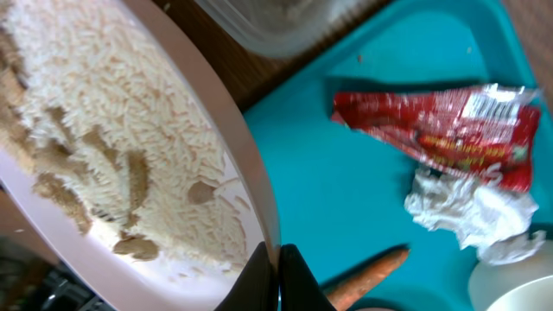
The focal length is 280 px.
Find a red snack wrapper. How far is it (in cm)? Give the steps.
Position in the image: (463, 129)
Edges: (333, 114), (532, 141)
Size in pixels = sqrt((532 - 333)**2 + (141 - 114)**2) = 201 px
Real size ~ 13.4 cm
Depth = focal length * real size / size in pixels = 280 * 13.4 / 201 = 18.7 cm
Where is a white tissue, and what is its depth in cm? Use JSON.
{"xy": [486, 212], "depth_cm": 19.7}
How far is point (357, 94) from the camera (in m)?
0.20
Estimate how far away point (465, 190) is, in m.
0.20
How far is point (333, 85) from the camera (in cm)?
20.4
